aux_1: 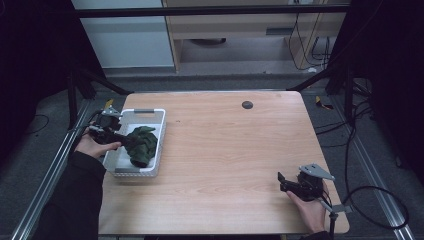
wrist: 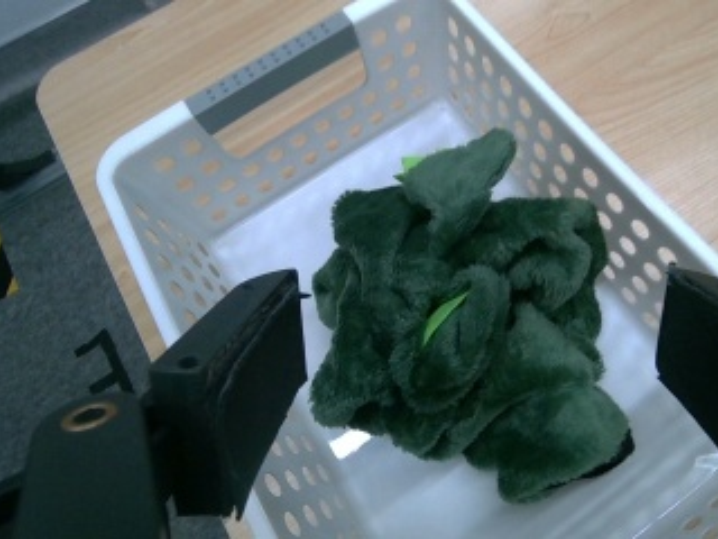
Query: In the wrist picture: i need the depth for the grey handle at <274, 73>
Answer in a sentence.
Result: It's 20.9 cm away.
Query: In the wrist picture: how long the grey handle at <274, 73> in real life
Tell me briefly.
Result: close to 7.7 cm
